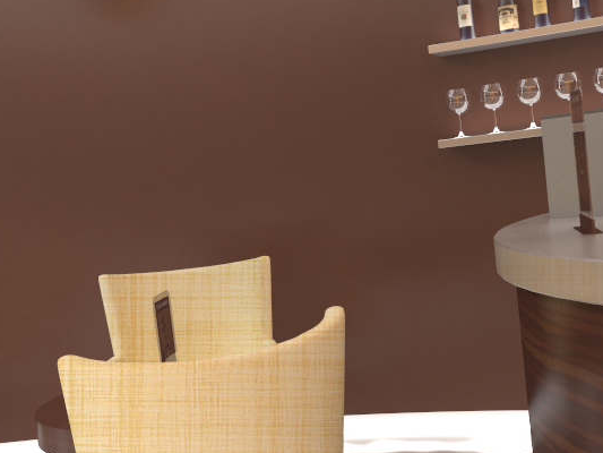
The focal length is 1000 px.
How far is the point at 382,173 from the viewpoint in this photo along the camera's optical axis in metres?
4.90

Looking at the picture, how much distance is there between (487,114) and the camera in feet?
15.5

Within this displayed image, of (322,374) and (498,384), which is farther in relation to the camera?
(498,384)

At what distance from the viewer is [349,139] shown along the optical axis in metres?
4.92

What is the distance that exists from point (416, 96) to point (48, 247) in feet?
6.66

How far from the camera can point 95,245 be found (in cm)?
515

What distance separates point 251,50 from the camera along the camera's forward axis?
4985mm

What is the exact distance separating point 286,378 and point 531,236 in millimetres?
986

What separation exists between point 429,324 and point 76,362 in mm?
2941

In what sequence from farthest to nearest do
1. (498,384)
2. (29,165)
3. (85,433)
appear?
(29,165)
(498,384)
(85,433)

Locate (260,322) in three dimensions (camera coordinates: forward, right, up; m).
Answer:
(4.18, -0.17, -0.40)

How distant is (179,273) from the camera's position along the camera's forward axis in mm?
4361

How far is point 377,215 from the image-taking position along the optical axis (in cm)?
492

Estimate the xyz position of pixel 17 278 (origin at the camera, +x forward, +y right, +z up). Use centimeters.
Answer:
(518, -149, -27)

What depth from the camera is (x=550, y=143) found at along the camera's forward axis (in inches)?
133

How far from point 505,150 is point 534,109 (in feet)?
0.74

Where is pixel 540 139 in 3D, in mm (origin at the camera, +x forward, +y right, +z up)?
(4636, 1081, 391)

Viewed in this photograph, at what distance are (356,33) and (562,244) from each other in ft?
8.24

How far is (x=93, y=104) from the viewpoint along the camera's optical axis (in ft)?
16.7

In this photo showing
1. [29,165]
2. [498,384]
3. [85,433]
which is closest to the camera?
[85,433]

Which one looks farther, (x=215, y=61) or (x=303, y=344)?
(x=215, y=61)

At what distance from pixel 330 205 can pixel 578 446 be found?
8.66 feet
